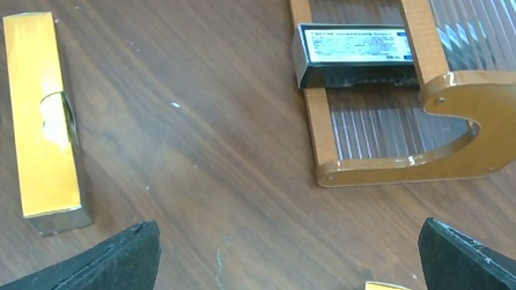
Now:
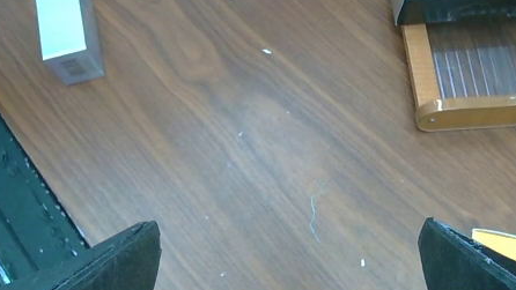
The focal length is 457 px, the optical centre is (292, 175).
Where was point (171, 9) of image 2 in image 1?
[77, 56]
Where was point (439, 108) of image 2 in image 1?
[337, 168]
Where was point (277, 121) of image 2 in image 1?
[184, 175]
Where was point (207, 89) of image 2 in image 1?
[113, 140]
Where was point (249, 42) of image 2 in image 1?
[158, 95]
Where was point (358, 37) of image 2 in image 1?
[263, 95]
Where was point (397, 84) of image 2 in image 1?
[299, 142]
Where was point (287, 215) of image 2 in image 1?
[194, 269]
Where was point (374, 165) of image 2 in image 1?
[277, 219]
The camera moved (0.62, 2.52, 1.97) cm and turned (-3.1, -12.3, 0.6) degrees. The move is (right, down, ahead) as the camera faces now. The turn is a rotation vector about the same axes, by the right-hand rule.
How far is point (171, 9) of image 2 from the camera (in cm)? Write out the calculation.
Same point in image 1: (77, 56)
Lens distortion: small
Without the rotation = (77, 56) rotated by (3.1, 12.3, -0.6) degrees = (184, 41)
Shift in y = 41 - 9 = 32 px
Pixels from centre = 41 - 175 = -134 px
Depth = (focal length * move down - pixels from centre * move ahead) / shift = (457 * 2.52 - (-134) * 1.97) / 32 = (1151.64 - (-263.98)) / 32 = 1415.62 / 32 = 44.2 cm
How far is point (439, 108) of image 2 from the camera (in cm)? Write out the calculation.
Same point in image 1: (337, 168)
Lens distortion: small
Without the rotation = (337, 168) rotated by (3.1, 12.3, -0.6) degrees = (440, 141)
Shift in y = 141 - 108 = 33 px
Pixels from centre = 141 - 175 = -34 px
Depth = (focal length * move down - pixels from centre * move ahead) / shift = (457 * 2.52 - (-34) * 1.97) / 33 = (1151.64 - (-66.98)) / 33 = 1218.62 / 33 = 36.9 cm
